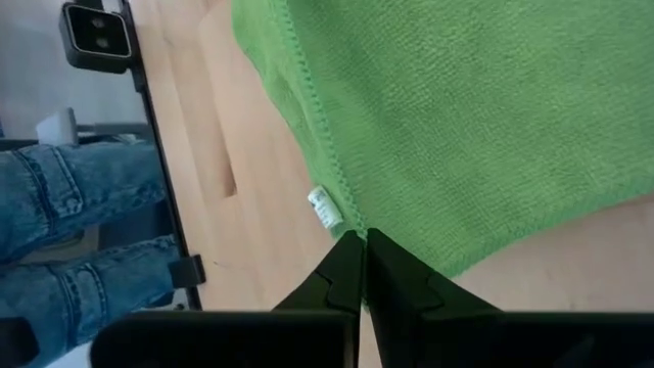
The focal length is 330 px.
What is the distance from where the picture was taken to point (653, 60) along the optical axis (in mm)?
103

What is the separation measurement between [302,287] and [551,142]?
0.354ft

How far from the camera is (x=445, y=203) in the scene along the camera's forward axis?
136 millimetres

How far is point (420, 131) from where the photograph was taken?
13.9cm

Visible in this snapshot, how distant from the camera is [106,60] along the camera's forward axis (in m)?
0.29

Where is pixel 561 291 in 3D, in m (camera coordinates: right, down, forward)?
(0.091, 0.041, 0.126)

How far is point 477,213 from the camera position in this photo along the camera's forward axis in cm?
13.3

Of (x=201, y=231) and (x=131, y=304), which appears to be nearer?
(x=201, y=231)

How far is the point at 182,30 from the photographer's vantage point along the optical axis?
0.26 metres

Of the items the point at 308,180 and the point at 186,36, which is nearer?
the point at 308,180

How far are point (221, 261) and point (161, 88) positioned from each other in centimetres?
16.2

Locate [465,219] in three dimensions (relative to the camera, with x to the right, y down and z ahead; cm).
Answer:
(5.6, 1.4, 13.4)

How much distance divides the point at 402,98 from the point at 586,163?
0.07m

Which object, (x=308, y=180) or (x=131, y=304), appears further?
(x=131, y=304)

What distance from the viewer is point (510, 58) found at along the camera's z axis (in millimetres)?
122

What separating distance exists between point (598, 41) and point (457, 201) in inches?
2.79

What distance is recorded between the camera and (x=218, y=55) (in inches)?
9.37
